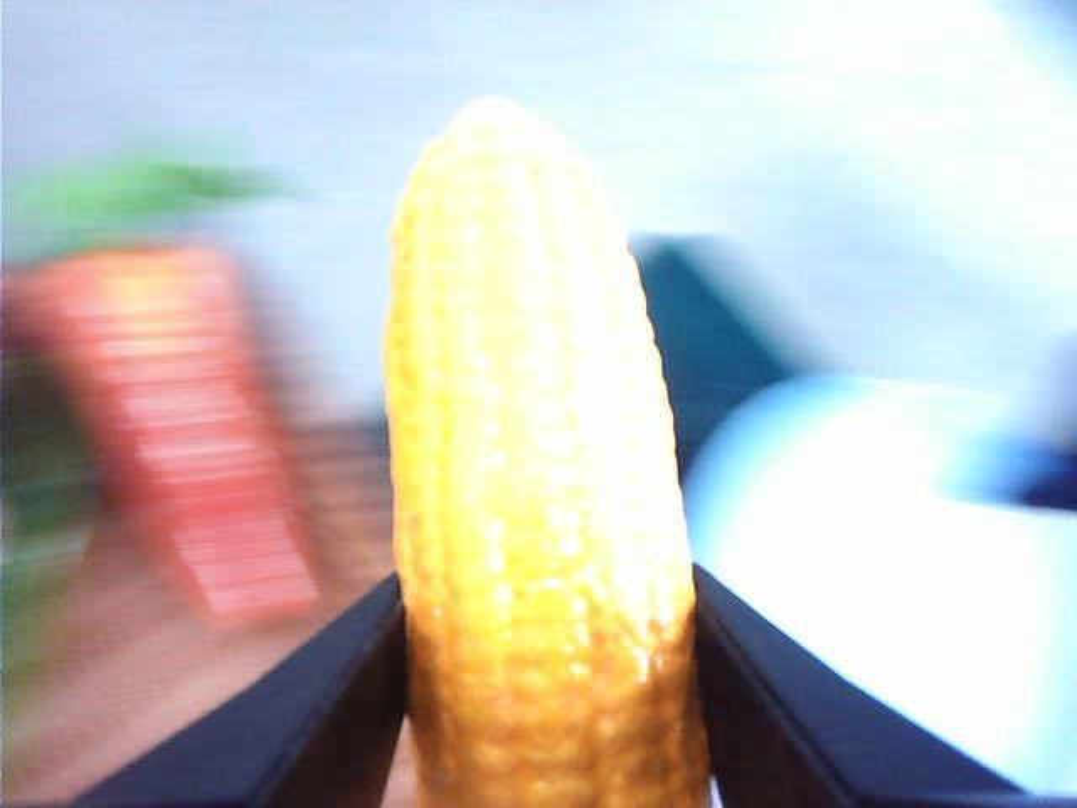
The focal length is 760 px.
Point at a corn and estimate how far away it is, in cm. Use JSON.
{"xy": [535, 490], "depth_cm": 9.1}
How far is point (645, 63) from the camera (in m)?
0.534
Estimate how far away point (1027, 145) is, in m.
0.655
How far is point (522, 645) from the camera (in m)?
0.089
